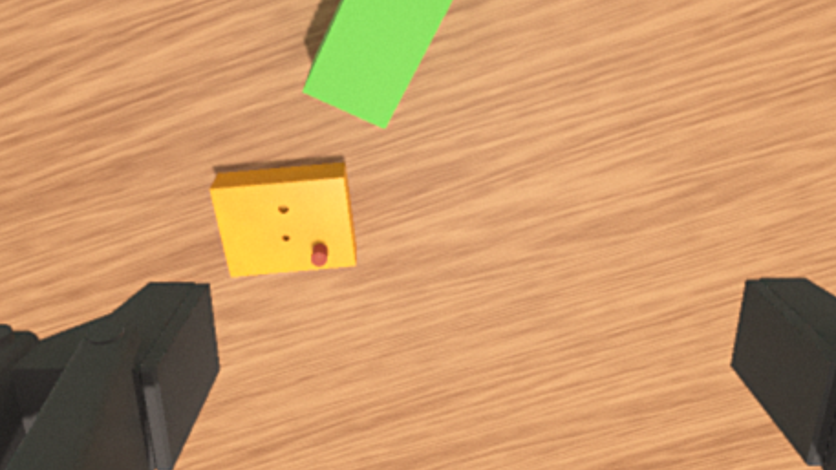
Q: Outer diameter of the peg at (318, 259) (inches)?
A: 0.3
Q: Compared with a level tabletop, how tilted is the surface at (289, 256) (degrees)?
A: 0
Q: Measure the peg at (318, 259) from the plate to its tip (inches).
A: 0.4
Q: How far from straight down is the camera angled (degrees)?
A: 32
